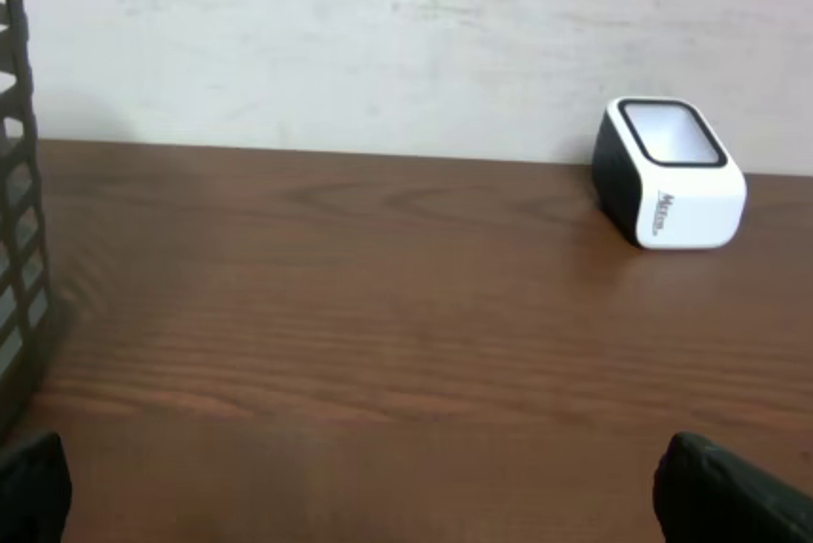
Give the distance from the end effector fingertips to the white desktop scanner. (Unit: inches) Approx. 17.6 in
